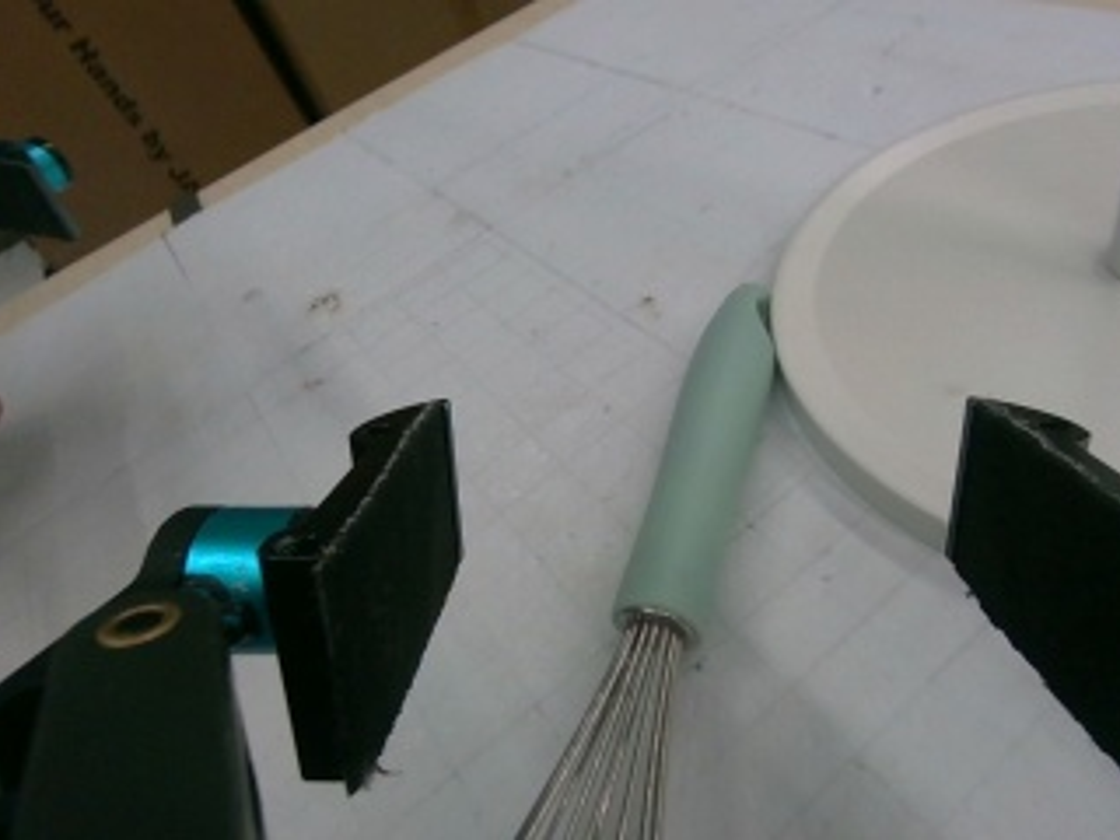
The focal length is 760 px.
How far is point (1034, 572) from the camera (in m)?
0.089
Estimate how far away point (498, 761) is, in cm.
17.8
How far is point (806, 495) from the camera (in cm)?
20.4
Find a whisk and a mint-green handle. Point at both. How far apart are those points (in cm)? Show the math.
Whisk: at (624, 726), depth ≈ 16.5 cm
Mint-green handle: at (670, 575), depth ≈ 16.7 cm
Offset in the image plane ≈ 3.4 cm
Depth offset = 16.7 - 16.5 = 0.2 cm
Total distance = √(offset in the image plane² + depth offset²) = √(3.4² + 0.2²) = 3.4 cm
